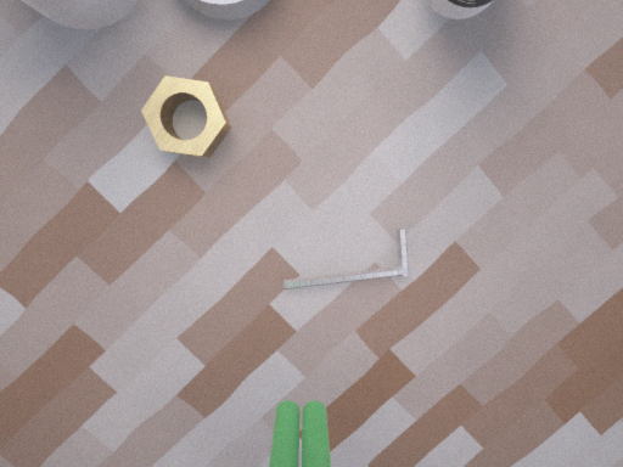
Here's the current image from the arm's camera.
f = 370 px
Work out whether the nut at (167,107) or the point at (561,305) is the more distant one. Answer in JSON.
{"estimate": "point at (561,305)"}
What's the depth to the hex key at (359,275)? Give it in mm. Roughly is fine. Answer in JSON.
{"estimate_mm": 229}
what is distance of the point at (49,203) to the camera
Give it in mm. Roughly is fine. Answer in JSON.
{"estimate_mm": 218}
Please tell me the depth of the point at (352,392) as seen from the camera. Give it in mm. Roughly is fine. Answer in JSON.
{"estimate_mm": 246}
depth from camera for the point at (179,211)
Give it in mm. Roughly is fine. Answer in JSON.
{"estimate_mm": 222}
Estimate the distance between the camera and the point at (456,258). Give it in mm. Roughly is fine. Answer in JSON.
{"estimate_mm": 236}
